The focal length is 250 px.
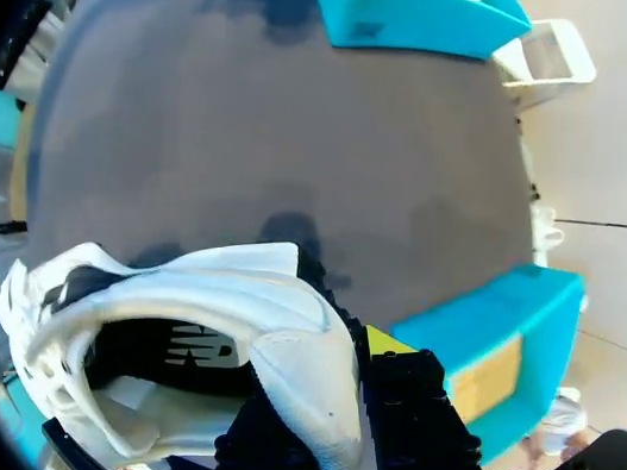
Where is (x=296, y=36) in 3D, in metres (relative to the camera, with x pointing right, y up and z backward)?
(-0.035, 0.278, -0.272)

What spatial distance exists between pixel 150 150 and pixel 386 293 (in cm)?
37.1

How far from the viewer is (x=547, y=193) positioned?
1014 millimetres

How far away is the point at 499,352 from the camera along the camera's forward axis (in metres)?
0.358

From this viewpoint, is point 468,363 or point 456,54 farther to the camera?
point 456,54

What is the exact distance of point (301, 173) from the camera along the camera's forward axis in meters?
0.292

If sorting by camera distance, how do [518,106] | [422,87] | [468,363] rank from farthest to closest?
[518,106]
[422,87]
[468,363]

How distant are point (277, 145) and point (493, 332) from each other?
339mm

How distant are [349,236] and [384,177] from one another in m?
0.088

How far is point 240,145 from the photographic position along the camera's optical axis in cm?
28.1

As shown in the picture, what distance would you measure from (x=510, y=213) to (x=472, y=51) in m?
0.297

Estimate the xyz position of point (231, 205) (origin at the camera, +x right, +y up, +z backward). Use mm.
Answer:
(-99, 35, -287)

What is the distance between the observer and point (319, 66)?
0.919ft

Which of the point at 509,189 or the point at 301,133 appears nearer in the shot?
the point at 301,133

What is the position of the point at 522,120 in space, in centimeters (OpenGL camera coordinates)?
(124.8, 72.0, -101.0)

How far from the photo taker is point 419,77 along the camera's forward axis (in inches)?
11.61

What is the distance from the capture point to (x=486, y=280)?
1.112 ft

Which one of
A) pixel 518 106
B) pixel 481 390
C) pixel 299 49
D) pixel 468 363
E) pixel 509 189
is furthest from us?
pixel 518 106

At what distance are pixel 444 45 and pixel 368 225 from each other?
0.317m

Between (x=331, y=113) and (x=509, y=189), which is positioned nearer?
(x=331, y=113)

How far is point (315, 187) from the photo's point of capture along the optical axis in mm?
296

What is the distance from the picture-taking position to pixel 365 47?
282 millimetres

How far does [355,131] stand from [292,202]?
0.393 ft
